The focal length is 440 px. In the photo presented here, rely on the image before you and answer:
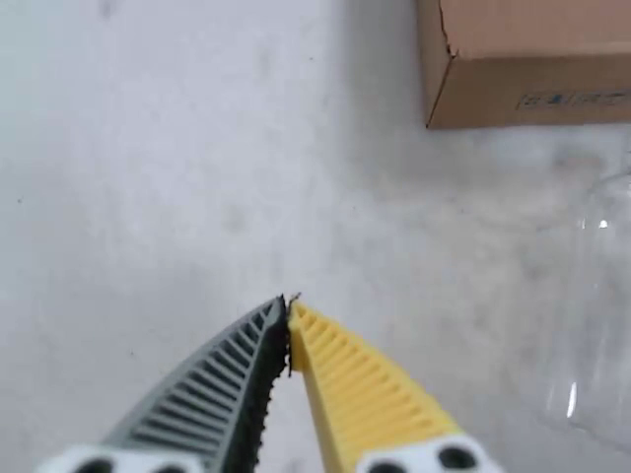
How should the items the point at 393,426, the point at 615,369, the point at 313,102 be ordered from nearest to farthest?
the point at 393,426, the point at 615,369, the point at 313,102

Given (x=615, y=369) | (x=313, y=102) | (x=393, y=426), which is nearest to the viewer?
(x=393, y=426)

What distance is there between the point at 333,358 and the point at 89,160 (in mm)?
163

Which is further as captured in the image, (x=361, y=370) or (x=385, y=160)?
(x=385, y=160)

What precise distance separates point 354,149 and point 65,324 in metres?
0.144

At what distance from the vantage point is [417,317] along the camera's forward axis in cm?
17.6

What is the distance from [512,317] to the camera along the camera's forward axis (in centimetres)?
17.3

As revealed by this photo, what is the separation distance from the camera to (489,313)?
174 mm

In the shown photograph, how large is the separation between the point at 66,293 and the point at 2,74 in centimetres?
12.6

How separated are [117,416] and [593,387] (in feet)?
0.590

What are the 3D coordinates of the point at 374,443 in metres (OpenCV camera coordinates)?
(0.011, 0.038, 0.083)

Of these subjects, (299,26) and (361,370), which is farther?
(299,26)

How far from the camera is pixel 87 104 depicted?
21.8 cm

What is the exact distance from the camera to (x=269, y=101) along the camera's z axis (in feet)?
0.687

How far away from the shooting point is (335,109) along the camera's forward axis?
205 mm

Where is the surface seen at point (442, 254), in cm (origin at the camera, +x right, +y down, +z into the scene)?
(5.2, 0.8, 18.2)

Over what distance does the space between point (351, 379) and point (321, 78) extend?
15.4 centimetres

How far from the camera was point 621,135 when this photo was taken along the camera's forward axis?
0.624 ft

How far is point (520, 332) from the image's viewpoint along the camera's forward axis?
17.1cm

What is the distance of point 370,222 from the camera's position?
7.42 inches

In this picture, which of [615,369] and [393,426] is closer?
[393,426]

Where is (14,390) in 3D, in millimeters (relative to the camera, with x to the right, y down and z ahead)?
(-122, 63, 181)

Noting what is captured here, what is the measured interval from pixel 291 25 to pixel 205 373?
0.602 ft
